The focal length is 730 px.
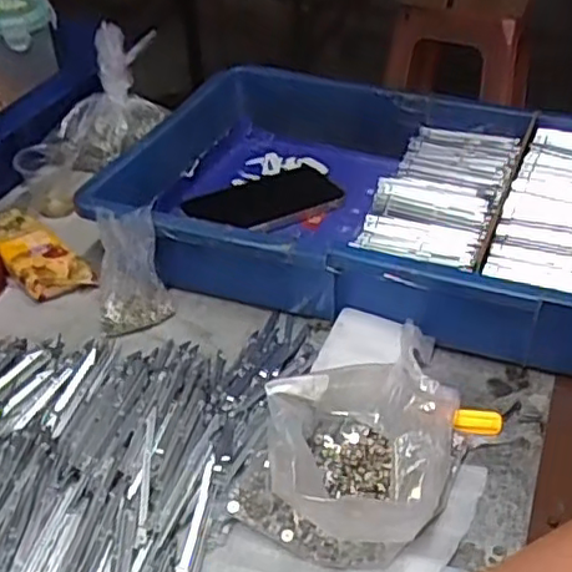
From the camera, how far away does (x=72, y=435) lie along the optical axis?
44.4cm

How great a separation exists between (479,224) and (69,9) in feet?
5.305

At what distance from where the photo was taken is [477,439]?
18.35 inches

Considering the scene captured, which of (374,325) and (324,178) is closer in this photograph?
(374,325)

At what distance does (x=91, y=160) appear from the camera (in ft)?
2.470

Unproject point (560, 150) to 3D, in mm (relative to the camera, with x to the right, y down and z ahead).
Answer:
(233, -112, 629)

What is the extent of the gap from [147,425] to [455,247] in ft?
0.884

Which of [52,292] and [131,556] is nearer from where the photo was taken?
[131,556]

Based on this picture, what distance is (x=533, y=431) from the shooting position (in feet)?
1.547

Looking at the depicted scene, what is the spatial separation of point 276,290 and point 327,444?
0.144 meters

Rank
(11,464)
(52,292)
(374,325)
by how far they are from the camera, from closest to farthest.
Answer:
(11,464)
(374,325)
(52,292)

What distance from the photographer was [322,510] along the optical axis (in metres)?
0.370

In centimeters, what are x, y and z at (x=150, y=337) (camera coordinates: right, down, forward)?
(-10.2, 4.2, 57.1)

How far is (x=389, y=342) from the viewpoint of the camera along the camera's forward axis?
516mm

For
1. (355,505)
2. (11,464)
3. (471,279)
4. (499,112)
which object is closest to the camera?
(355,505)

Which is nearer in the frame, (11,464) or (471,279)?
(11,464)

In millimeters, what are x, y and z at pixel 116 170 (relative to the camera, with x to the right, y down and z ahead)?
(-130, -86, 608)

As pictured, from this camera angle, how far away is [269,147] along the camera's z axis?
786 mm

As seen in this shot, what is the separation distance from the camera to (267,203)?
71.1 cm

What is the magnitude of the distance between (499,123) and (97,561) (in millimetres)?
508

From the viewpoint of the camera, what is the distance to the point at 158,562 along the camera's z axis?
39.5 centimetres

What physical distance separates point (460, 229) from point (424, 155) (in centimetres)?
11.3

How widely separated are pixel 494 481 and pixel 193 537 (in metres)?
0.189
